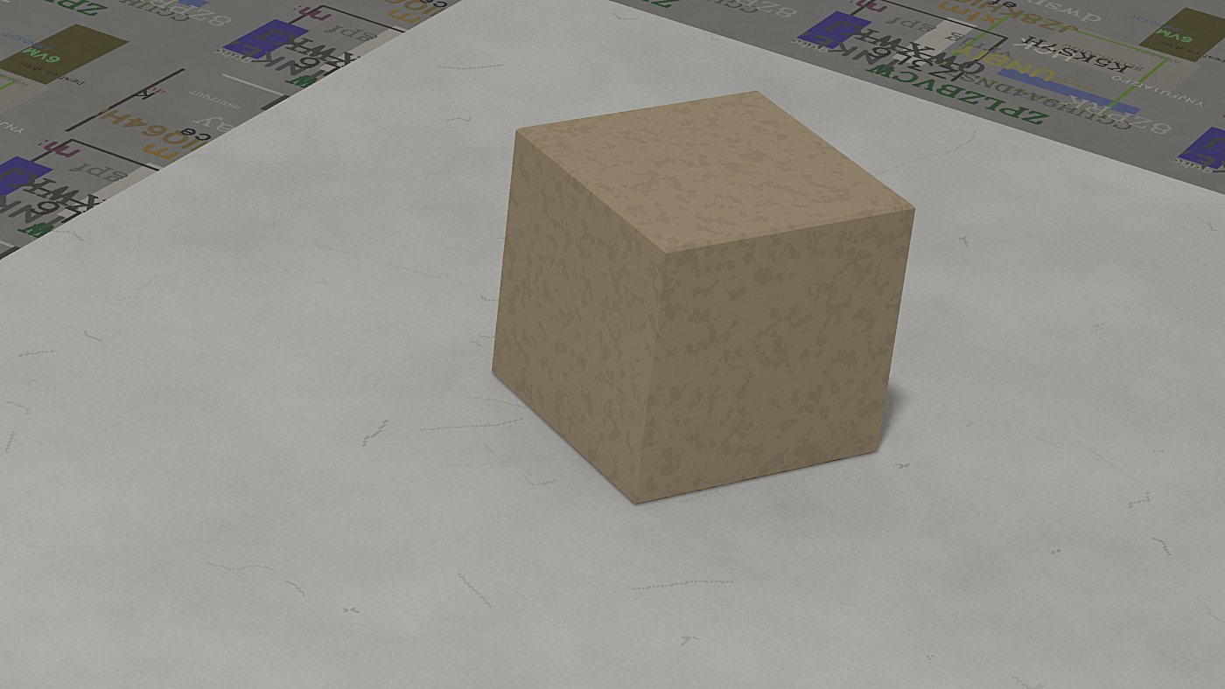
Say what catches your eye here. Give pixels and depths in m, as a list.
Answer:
- box (699, 293): 0.802 m

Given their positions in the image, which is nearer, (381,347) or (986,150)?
(381,347)

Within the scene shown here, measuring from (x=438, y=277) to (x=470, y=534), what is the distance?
0.119 metres

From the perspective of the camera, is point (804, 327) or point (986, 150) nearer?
point (804, 327)

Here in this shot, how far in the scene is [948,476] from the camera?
847 millimetres

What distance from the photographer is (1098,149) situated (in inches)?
115.24

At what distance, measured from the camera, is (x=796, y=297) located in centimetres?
81.8

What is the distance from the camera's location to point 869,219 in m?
0.818

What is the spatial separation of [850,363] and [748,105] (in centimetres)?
6.8

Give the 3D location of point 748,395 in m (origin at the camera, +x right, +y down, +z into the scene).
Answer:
(0.030, 0.011, 0.824)

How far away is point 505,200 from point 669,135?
11.4cm

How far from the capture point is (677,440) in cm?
81.8

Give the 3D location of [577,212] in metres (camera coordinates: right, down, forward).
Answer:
(-0.008, -0.029, 0.821)

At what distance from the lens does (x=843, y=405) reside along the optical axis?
33.09 inches

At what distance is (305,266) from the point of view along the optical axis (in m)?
0.906

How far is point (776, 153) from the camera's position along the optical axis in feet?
2.755

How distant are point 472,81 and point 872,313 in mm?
212

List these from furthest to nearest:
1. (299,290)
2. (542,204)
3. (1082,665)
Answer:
(299,290) > (542,204) > (1082,665)
